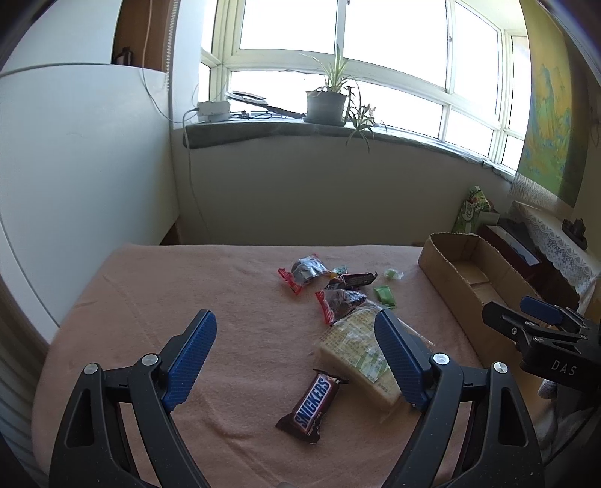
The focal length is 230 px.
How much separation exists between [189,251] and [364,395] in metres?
0.357

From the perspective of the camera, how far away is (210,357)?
0.229 m

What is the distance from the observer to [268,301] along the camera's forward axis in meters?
0.308

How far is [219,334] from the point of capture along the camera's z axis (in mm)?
257

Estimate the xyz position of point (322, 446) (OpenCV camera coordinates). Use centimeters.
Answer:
(2.4, 18.1, 15.4)

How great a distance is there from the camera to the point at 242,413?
0.583 ft

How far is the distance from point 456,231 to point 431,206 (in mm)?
210

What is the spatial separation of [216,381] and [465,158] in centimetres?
108.2

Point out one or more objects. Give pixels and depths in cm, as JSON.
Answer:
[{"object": "pink cloth", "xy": [151, 301], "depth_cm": 28.3}, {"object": "cracker pack", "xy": [361, 353], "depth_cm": 21.2}]

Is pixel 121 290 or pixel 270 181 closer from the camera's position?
pixel 121 290

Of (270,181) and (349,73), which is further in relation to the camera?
(349,73)

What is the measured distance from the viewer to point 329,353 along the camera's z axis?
0.722 ft

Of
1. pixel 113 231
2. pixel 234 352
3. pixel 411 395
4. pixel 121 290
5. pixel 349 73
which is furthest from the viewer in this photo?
pixel 349 73

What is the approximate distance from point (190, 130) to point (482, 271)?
0.878 m

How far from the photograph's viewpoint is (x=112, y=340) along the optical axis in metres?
0.215

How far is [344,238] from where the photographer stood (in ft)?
2.937

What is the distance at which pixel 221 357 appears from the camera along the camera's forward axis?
23.0 cm

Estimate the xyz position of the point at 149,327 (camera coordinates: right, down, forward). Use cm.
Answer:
(-19.3, 10.3, 24.6)
